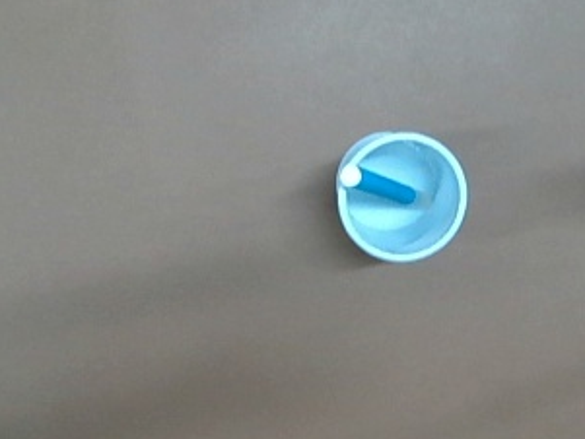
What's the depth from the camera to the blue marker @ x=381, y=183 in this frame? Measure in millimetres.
596 millimetres.
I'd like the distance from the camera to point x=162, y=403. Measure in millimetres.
642 millimetres.
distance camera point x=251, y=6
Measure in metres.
0.604 metres.
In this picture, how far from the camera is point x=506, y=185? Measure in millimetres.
619 millimetres.
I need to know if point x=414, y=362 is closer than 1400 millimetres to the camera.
Yes.
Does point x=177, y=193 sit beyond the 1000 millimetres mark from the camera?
No.
